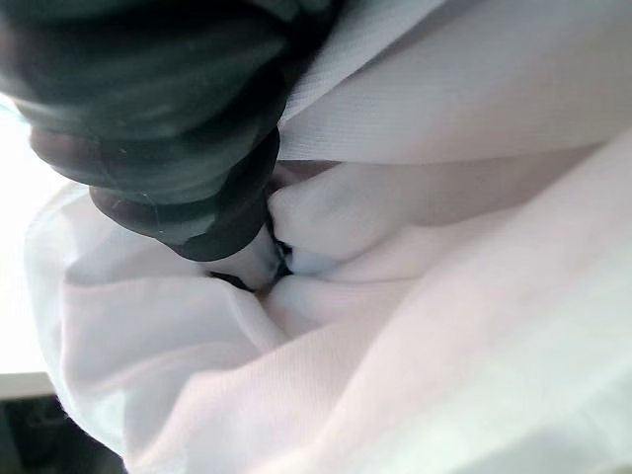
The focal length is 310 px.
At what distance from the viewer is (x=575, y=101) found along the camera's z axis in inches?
2.40

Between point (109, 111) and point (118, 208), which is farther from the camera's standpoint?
point (118, 208)

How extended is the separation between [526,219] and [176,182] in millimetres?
69

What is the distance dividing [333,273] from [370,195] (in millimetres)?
23

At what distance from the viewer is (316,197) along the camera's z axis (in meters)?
0.07

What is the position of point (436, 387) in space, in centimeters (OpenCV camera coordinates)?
(2.6, 2.6, 6.1)

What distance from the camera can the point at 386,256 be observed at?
0.248 ft

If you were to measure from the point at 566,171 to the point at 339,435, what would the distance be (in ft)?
0.24

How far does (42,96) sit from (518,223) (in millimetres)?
85

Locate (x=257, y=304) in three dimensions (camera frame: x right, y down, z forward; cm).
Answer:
(-1.3, 1.5, 9.0)

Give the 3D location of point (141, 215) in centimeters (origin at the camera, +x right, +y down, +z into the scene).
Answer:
(-3.3, -0.7, 6.4)

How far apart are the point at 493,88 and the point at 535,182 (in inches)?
0.92

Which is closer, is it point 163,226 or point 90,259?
point 163,226

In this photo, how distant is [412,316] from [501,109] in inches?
1.84

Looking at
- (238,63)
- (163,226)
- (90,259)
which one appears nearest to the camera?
(238,63)

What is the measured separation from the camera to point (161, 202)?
0.207 ft

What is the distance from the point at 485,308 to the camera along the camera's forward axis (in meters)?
0.06

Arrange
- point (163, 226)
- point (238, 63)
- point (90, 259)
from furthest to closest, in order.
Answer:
point (90, 259)
point (163, 226)
point (238, 63)

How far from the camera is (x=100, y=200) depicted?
66mm

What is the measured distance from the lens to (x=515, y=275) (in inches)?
2.42

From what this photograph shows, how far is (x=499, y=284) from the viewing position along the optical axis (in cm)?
6.2

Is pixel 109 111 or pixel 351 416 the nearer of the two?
pixel 109 111

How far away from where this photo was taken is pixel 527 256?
6.1cm
